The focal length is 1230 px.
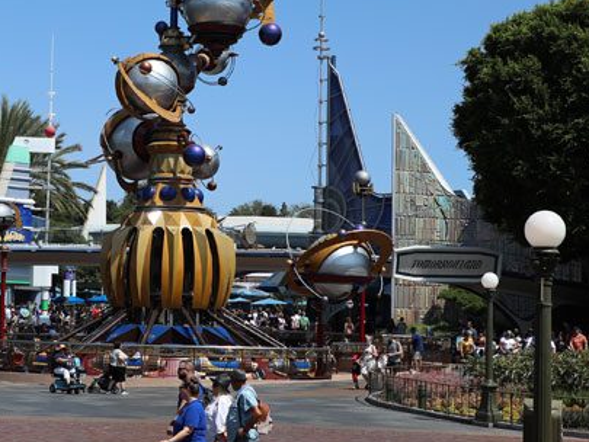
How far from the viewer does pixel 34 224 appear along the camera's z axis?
3069 inches

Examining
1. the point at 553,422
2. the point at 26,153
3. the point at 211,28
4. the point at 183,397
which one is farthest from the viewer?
the point at 26,153

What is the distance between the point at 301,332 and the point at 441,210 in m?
17.0

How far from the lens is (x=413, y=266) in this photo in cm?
3946

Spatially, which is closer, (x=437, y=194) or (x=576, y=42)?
(x=576, y=42)

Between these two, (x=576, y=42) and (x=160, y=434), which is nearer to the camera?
(x=160, y=434)

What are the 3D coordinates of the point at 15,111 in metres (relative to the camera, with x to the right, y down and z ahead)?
(-17.83, -7.02, 77.43)

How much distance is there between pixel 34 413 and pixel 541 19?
3324cm

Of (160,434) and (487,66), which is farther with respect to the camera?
(487,66)

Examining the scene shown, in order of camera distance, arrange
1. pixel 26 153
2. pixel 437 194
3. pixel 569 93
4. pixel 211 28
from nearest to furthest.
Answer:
pixel 211 28
pixel 569 93
pixel 437 194
pixel 26 153

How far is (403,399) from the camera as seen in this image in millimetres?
28942

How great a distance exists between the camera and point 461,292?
59.3m

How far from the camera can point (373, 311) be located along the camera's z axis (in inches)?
2688

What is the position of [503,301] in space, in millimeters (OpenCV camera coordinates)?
(10084, 3902, 61695)

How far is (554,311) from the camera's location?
62251mm

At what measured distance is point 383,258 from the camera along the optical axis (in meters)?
40.3

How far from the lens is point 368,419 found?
25346mm

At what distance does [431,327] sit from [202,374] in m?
29.2

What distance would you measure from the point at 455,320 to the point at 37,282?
3040 cm

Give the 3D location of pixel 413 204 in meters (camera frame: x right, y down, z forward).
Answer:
(5.60, -0.81, 59.63)

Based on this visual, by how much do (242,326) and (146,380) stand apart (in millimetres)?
5245

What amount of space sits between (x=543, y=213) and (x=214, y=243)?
2707 centimetres

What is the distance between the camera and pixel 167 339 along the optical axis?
3867 centimetres
